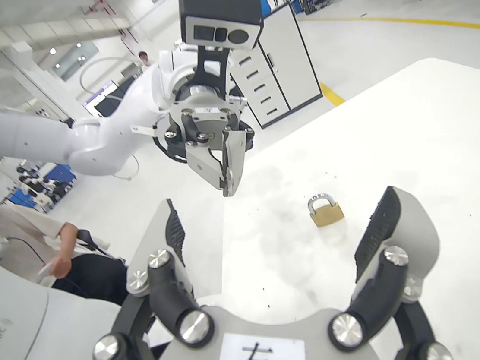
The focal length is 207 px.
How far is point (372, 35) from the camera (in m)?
2.828
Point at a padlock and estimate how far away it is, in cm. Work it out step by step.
Pixel: (325, 213)
Edge pixels: (310, 216), (337, 203)
Span in the image = √((337 - 310)² + (216 - 203)²) = 30 px
Physical span ≈ 4.3 cm
Distance = focal length × physical span / span in the image = 207 × 4.3 / 30 = 29.7 cm
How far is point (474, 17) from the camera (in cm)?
187.1
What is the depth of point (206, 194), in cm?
219.9
